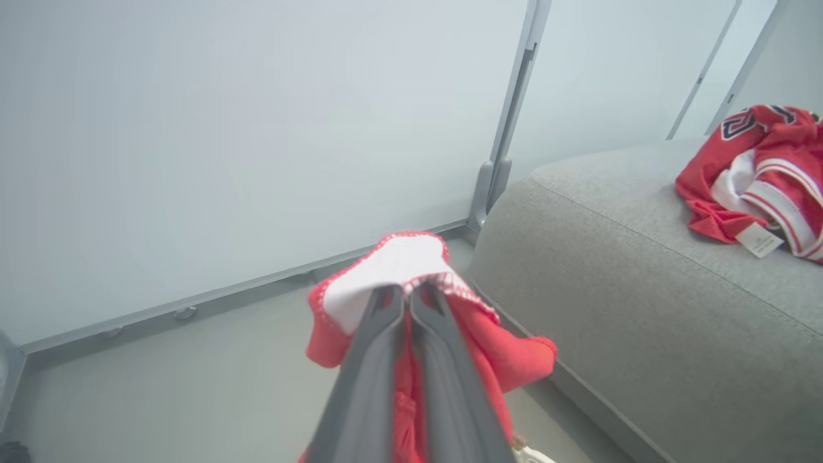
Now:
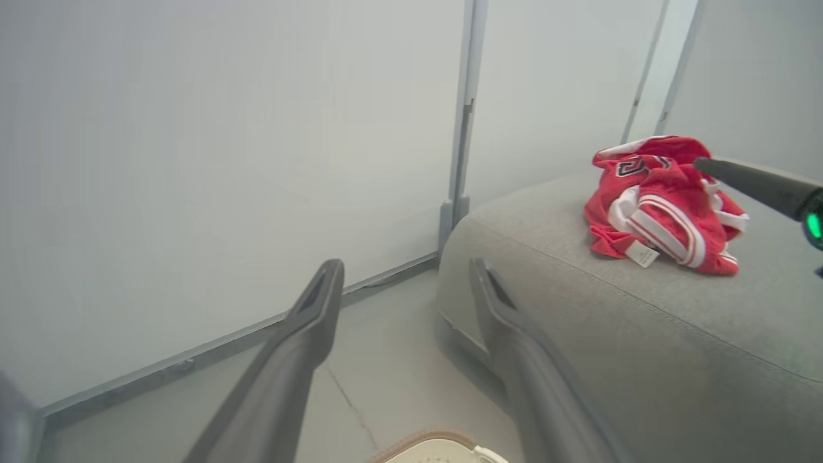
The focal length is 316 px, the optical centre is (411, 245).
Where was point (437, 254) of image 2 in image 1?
[466, 223]
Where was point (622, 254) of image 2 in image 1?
[732, 239]
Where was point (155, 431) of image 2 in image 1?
[150, 381]
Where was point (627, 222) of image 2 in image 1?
[744, 199]
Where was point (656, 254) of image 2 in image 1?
[778, 242]
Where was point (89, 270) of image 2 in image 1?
[78, 192]
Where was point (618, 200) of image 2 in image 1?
[728, 172]
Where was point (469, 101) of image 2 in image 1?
[532, 46]
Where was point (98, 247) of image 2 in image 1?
[89, 165]
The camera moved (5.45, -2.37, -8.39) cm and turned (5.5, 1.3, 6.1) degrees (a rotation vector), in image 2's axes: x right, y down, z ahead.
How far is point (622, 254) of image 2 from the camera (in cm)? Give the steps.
Same point in image 1: (732, 239)
Lens distortion: too large to triangulate
Depth ≈ 41.9 cm
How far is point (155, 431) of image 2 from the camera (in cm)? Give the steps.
Same point in image 1: (150, 381)
Lens distortion: too large to triangulate
Depth ≈ 54.2 cm
